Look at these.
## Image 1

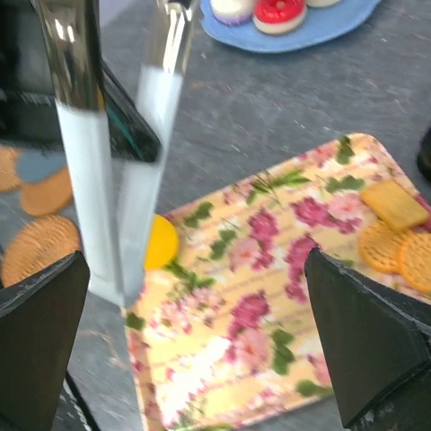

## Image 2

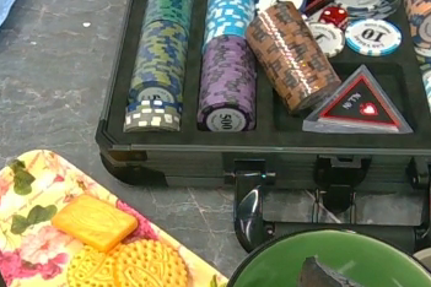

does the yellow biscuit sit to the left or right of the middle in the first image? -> right
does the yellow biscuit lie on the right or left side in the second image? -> left
